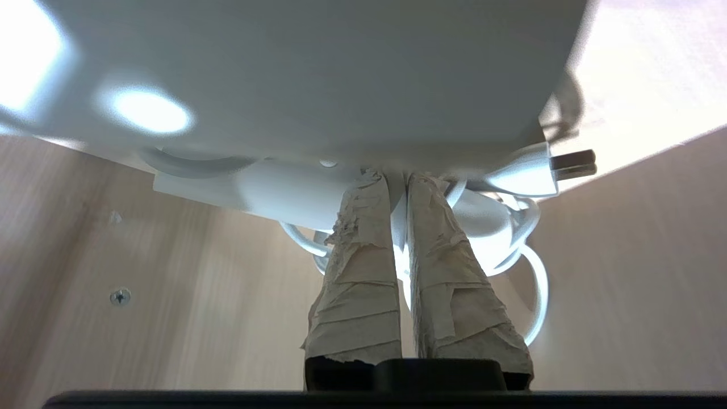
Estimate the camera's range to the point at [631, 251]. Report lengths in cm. Approximately 25.4 cm
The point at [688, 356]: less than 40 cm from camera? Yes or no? Yes
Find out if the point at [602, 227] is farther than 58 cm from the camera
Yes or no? No
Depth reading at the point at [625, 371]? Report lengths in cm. Approximately 24.7 cm
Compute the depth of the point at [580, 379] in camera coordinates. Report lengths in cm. Approximately 27.1 cm
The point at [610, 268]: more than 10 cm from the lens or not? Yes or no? Yes
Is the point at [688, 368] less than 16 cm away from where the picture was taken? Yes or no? No
